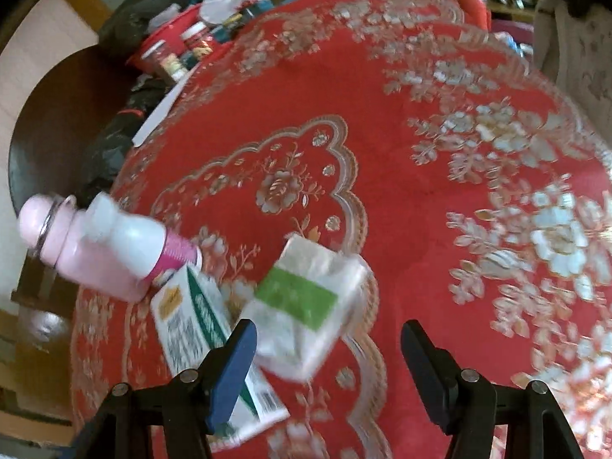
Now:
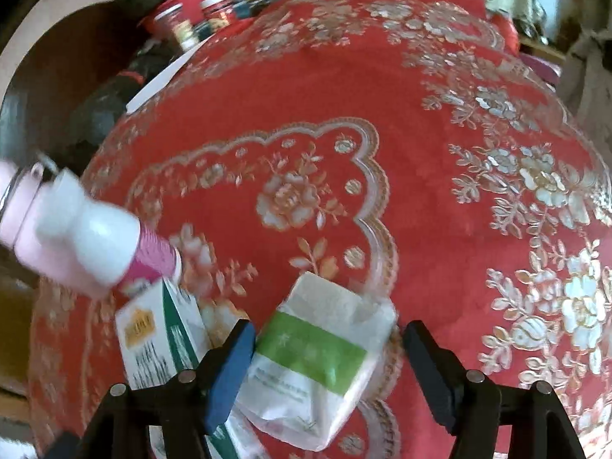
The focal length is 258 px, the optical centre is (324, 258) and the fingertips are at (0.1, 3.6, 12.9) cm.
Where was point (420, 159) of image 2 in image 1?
[383, 136]
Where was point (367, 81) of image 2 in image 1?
[336, 80]
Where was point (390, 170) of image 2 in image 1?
[357, 151]
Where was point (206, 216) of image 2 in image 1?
[217, 216]
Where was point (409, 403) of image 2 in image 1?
[389, 334]
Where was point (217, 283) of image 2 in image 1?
[231, 264]
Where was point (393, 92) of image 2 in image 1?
[359, 85]
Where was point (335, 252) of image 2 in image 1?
[317, 222]
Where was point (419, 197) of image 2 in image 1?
[383, 167]
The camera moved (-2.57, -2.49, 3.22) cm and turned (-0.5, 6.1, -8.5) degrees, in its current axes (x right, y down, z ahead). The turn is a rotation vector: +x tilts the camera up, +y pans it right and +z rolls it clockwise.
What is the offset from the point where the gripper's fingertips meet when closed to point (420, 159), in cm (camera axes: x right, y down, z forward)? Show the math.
Match in image 1: (383, 136)
Lens distortion: large, but it mostly cancels out here
Corrected for the turn = (383, 136) rotated by (0.5, -6.1, 8.5) degrees = (372, 144)
Parallax in x = 372 - 420 = -48 px
Pixels from centre = 372 - 324 = 48 px
Depth = (focal length * move right - pixels from centre * move ahead) / parallax = (258 * (-2.57) - 48 * 3.22) / (-48) = (-663.06 - 154.56) / (-48) = -817.62 / (-48) = 17.0 cm
Right of the camera ~ 7.1 cm
Down from the camera ~ -7.3 cm
From the fingertips = (right, down, depth) - fingertips = (7.1, -7.3, 17.0) - (0.1, 3.6, 12.9) = (7.0, -10.9, 4.1) cm
If I closed now, would that point be between the fingertips? no
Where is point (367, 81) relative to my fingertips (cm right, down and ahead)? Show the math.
Match in image 1: (336, 80)
Lens distortion: large, but it mostly cancels out here
Corrected for the turn = (336, 80) rotated by (0.5, -6.1, 8.5) degrees = (335, 79)
Parallax in x = 335 - 367 = -32 px
Pixels from centre = 335 - 324 = 11 px
Depth = (focal length * move right - pixels from centre * move ahead) / parallax = (258 * (-2.57) - 11 * 3.22) / (-32) = (-663.06 - 35.42) / (-32) = -698.48 / (-32) = 21.8 cm
Right of the camera ~ 4.4 cm
Down from the camera ~ -18.3 cm
From the fingertips = (right, down, depth) - fingertips = (4.4, -18.3, 21.8) - (0.1, 3.6, 12.9) = (4.3, -21.9, 8.9) cm
If I closed now, would that point be between the fingertips? no
